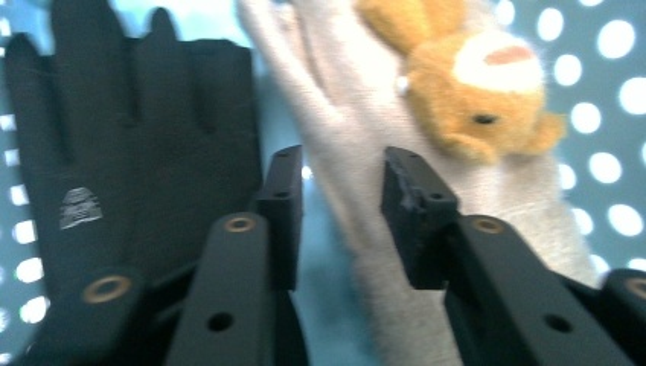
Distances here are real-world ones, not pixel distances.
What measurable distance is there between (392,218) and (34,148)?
0.132 m

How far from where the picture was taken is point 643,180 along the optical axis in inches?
3.27

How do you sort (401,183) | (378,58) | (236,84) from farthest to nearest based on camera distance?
(236,84) > (378,58) > (401,183)

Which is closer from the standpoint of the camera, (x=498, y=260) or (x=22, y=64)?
(x=498, y=260)

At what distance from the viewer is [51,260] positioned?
11.6cm

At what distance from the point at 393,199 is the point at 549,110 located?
61 millimetres

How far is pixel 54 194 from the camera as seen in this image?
4.67 inches

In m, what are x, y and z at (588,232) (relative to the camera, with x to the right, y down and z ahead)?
(0.081, 0.015, 0.101)

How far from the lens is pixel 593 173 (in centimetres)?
9.5

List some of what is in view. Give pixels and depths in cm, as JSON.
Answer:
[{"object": "beige knit glove", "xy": [343, 189], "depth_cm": 11.6}, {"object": "small orange plush toy", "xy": [477, 84], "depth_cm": 8.7}, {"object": "black glove", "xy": [137, 144], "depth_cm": 11.9}]

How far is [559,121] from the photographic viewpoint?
0.314ft

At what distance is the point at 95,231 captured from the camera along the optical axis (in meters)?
0.115

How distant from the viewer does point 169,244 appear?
11.3 cm

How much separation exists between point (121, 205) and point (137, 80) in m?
0.048

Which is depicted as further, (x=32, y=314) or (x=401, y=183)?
(x=32, y=314)

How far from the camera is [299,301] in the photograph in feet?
0.441

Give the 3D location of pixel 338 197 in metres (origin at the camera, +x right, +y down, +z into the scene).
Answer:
(0.006, 0.005, 0.119)

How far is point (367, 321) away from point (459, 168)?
0.195 ft
